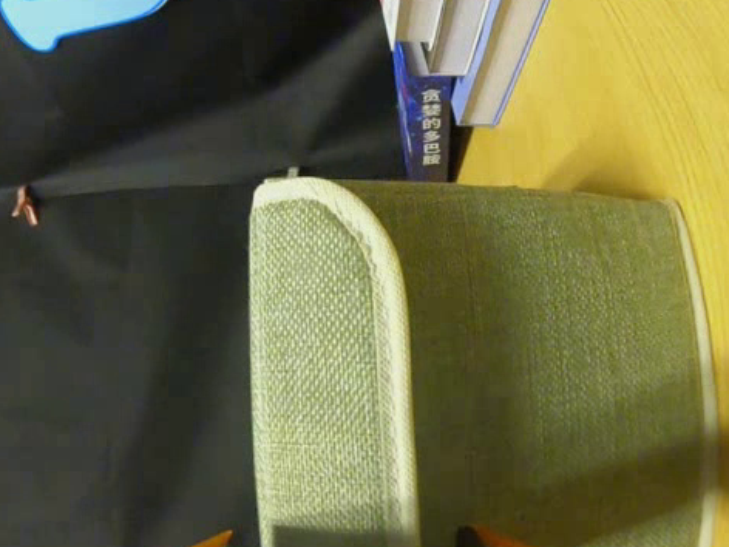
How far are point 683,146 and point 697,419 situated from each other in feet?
0.43

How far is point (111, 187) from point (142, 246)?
0.22 m

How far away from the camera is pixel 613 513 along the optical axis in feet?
0.48

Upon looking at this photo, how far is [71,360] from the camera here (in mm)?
1018

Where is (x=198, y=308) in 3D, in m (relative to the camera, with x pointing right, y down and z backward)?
(-0.353, 0.079, -1.036)

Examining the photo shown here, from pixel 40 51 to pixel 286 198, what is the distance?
0.89 meters

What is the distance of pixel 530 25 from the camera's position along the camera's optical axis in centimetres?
29.8

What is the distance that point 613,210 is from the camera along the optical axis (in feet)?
0.59

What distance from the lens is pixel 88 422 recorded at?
0.97 metres

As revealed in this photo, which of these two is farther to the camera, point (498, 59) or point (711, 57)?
point (498, 59)

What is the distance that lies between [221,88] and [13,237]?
76.3cm

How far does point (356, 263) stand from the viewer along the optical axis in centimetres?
14.3

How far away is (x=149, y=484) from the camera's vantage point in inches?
36.36

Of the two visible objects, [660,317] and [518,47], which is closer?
[660,317]

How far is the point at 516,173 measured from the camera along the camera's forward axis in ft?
1.26

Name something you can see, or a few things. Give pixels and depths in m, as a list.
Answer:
- wooden yellow tabletop [681,50]: 0.167 m

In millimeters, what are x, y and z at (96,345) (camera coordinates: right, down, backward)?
(-608, 172, -1026)

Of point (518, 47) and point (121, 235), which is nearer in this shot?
point (518, 47)
